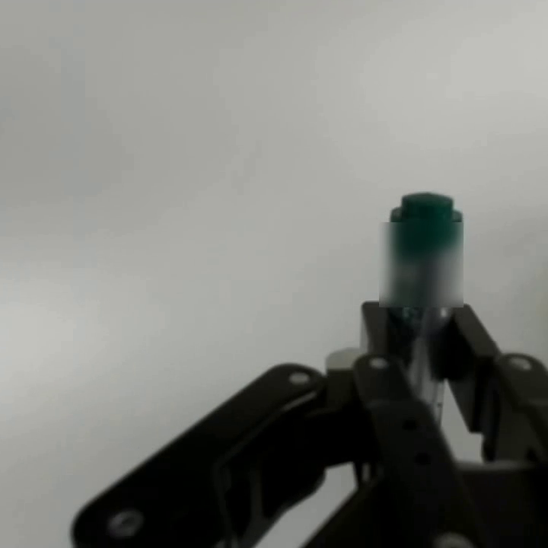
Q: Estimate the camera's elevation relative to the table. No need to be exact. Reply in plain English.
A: The camera is at 11 inches.
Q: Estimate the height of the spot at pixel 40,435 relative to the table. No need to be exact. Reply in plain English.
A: It's 0 inches up.
